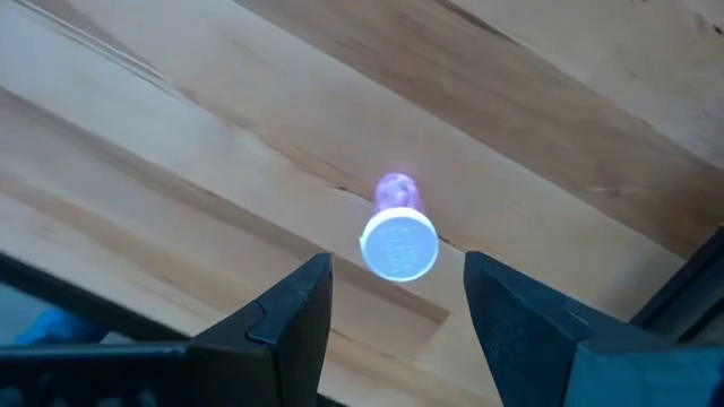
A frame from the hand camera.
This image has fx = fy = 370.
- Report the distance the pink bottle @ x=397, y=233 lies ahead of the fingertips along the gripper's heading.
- Approximately 11 mm.
